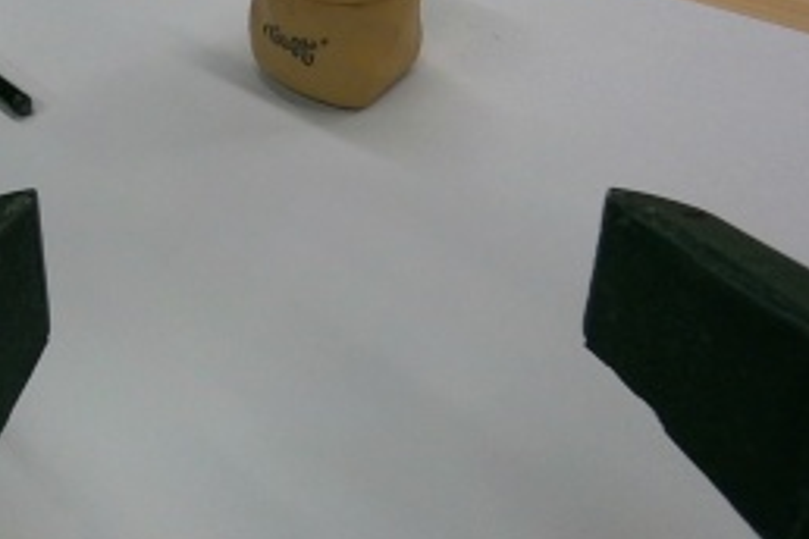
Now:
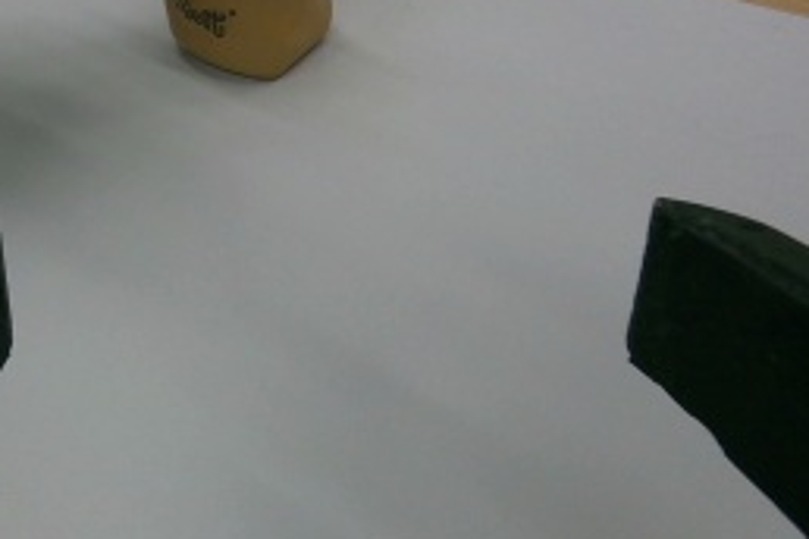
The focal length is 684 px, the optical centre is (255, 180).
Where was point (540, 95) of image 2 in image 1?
[640, 140]
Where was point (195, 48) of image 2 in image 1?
[279, 73]
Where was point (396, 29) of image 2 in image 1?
[484, 61]
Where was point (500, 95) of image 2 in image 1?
[597, 138]
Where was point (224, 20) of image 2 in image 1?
[314, 48]
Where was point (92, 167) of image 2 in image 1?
[174, 193]
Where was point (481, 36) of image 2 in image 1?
[574, 72]
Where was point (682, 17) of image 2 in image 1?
[789, 61]
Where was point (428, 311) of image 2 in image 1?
[530, 370]
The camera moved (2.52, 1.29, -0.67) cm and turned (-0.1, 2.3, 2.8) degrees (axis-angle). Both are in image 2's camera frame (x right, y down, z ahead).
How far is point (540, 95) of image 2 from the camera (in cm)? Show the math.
In image 1: (640, 140)
Lens distortion: small
Without the rotation = (640, 140) rotated by (0.1, -2.3, -2.8) degrees = (602, 122)
Shift in x = 602 - 540 = 62 px
Pixels from centre = 602 - 255 = 347 px
Depth = (focal length × move right - pixels from centre × move ahead) / shift = (684 × 2.52 - 347 × (-0.67)) / 62 = (1723.68 - (-232.49)) / 62 = 1956.17 / 62 = 31.6 cm
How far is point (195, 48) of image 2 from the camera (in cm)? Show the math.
In image 1: (279, 73)
Lens distortion: small
Without the rotation = (279, 73) rotated by (0.1, -2.3, -2.8) degrees = (246, 71)
Shift in x = 246 - 195 = 51 px
Pixels from centre = 246 - 255 = -9 px
Depth = (focal length × move right - pixels from centre × move ahead) / shift = (684 × 2.52 - (-9) × (-0.67)) / 51 = (1723.68 - 6.03) / 51 = 1717.65 / 51 = 33.7 cm
